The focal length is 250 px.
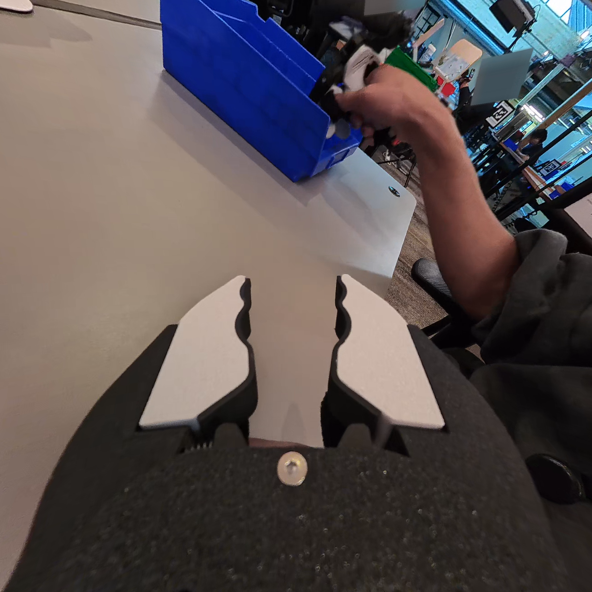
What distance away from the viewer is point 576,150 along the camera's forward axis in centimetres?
416.3

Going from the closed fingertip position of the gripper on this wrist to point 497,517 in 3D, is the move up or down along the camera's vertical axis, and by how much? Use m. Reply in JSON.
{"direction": "down", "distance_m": 0.050}

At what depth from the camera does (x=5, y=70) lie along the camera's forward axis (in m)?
0.237

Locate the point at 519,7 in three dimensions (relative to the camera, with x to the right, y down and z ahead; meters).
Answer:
(1.503, -1.944, 1.673)

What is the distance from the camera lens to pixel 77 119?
24.7cm

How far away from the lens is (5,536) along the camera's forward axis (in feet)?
0.352

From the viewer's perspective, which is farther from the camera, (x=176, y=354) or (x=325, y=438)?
(x=325, y=438)

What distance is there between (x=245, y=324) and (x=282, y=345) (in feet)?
0.414

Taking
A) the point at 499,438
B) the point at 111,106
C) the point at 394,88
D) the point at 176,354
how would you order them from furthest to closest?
the point at 394,88, the point at 111,106, the point at 176,354, the point at 499,438

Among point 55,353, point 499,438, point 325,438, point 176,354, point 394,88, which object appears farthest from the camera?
point 394,88

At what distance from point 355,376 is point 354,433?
0.017 meters

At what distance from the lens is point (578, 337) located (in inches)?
9.82

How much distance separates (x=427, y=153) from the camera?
0.315m

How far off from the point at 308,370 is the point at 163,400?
168 millimetres

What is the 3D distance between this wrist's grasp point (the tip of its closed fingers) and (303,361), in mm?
108

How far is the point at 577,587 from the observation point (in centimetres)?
16.0

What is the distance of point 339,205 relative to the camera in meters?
0.416

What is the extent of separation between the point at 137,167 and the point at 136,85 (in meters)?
0.169

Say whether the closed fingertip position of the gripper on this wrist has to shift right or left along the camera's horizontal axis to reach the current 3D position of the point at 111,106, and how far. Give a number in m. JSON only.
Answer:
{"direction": "left", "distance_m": 0.207}

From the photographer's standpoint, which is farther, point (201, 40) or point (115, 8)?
point (115, 8)

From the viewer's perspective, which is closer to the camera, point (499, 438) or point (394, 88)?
point (499, 438)

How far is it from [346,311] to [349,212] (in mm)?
361

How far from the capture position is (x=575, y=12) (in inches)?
156.88

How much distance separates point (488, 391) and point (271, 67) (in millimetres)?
456

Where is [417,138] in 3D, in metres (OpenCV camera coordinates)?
(0.154, -0.200, 0.315)

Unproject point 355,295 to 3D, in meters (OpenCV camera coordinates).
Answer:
(0.026, 0.000, 0.108)

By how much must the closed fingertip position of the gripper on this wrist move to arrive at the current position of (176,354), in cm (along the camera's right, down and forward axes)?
(-3.7, 2.8, -6.4)
